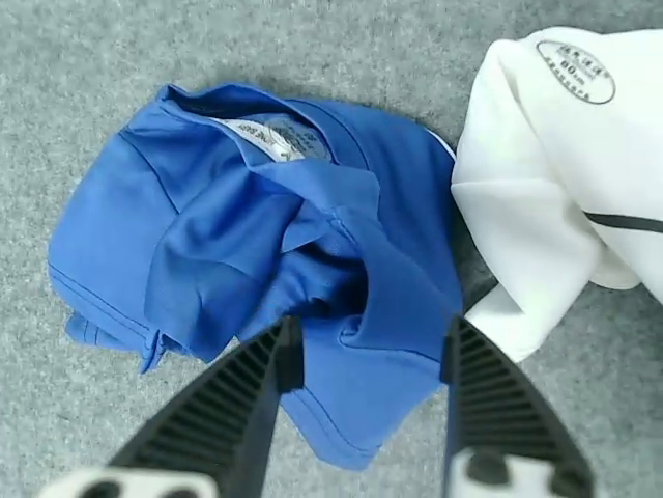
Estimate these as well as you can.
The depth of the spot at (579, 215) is 17.9 cm.
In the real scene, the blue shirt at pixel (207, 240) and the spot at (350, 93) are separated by 10.7 cm, point to point.
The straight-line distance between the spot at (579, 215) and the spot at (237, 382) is 14.5 cm.
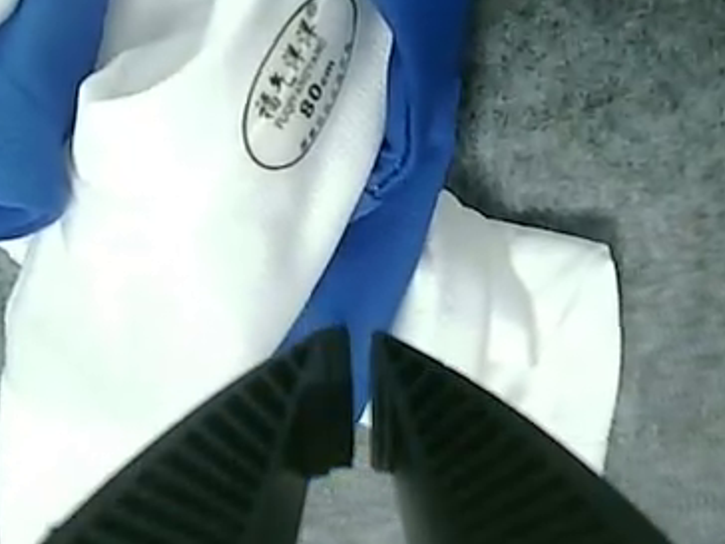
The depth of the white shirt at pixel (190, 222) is 15.7 cm.
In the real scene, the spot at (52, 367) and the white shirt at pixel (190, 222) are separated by 4.8 cm, point to point.
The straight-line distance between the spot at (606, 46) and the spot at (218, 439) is 14.3 cm.
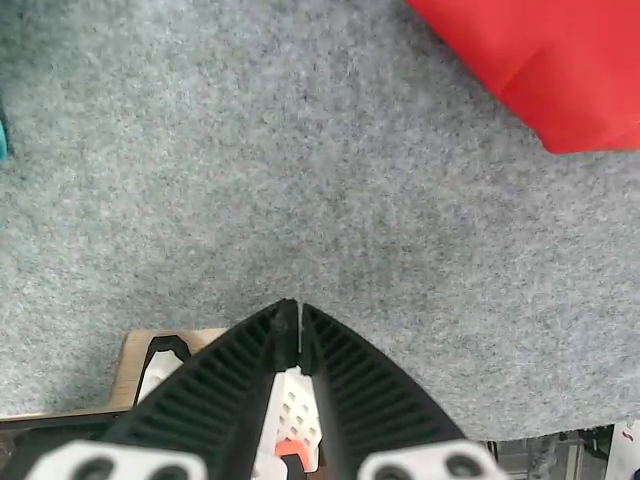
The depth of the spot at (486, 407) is 24.8 cm.
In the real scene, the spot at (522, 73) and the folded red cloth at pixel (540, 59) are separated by 0.7 cm, point to point.
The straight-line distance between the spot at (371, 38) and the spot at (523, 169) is 8.3 cm.
